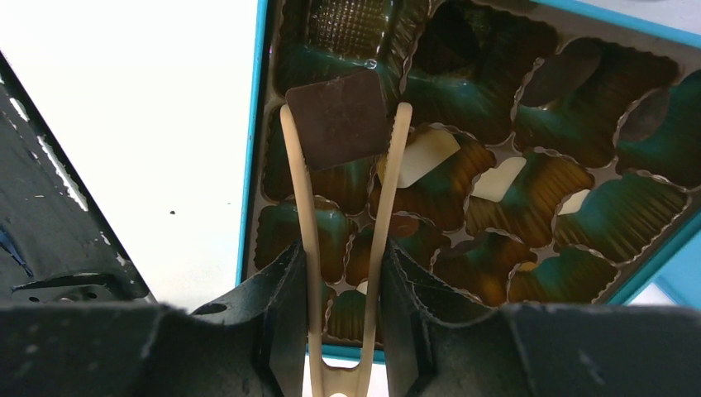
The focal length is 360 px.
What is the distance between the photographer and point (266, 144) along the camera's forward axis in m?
0.126

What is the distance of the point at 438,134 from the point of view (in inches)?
5.90

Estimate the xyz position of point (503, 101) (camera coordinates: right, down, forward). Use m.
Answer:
(0.058, -0.037, 0.133)

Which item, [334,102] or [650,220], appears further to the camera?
[650,220]

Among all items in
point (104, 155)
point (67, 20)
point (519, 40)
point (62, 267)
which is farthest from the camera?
point (62, 267)

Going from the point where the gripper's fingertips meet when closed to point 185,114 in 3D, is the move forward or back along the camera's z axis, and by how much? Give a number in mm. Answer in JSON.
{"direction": "forward", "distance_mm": 24}

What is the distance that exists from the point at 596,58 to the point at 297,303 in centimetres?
14.1

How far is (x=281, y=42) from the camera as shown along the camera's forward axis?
0.107 meters

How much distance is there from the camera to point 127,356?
3.2 cm

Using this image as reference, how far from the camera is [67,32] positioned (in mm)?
152

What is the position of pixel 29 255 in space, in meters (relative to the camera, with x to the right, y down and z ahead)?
(-0.201, 0.035, 0.223)

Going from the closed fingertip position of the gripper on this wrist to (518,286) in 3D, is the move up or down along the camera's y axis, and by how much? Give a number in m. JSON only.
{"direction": "down", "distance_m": 0.032}

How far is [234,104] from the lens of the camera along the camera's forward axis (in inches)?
6.71

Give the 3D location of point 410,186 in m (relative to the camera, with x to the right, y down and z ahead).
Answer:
(0.028, -0.006, 0.162)

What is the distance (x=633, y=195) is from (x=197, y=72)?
0.203 meters

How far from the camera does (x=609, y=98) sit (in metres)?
0.135

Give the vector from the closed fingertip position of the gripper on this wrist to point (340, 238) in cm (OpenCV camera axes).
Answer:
(-0.2, 0.2, 2.5)

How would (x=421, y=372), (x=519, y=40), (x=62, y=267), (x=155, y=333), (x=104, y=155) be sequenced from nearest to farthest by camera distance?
(x=155, y=333) → (x=421, y=372) → (x=519, y=40) → (x=104, y=155) → (x=62, y=267)

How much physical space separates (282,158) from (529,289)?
0.510 ft

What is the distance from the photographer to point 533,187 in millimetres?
169

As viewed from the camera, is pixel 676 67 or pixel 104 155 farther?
pixel 104 155

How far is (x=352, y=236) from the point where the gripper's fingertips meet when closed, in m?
0.013

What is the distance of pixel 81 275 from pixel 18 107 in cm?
11.7

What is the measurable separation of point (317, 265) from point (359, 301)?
9.0 centimetres

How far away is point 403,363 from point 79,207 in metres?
0.211

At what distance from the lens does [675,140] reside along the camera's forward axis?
0.140 m

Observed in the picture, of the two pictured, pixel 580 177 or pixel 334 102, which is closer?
pixel 334 102
